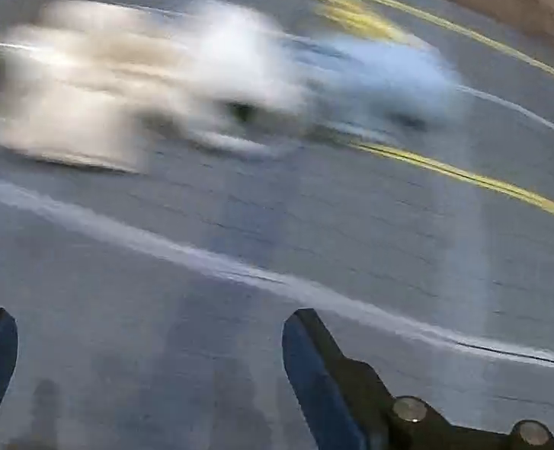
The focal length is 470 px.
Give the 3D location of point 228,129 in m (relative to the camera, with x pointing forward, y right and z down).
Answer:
(0.221, -0.022, -0.046)

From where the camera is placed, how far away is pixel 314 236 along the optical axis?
0.205 meters

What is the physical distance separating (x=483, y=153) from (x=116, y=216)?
0.735 ft

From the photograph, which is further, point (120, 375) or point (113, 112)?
point (113, 112)

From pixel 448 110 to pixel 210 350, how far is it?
0.768 ft

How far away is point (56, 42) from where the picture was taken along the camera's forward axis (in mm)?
192

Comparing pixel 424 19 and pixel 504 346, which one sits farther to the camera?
pixel 424 19

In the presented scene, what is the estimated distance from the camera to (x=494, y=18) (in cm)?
42.6

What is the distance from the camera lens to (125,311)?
0.161 meters

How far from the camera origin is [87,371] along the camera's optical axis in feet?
0.466

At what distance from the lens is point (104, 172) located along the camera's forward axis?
0.676 ft

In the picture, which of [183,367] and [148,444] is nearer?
[148,444]

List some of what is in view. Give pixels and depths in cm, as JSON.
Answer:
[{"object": "checked bed", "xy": [304, 225], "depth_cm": 20.8}]

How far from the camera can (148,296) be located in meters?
0.168

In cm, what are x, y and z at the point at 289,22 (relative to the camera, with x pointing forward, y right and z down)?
(34.9, 1.6, -15.8)

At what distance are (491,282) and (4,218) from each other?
0.732 feet

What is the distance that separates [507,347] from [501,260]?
0.050 m

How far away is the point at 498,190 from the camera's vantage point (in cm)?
25.6
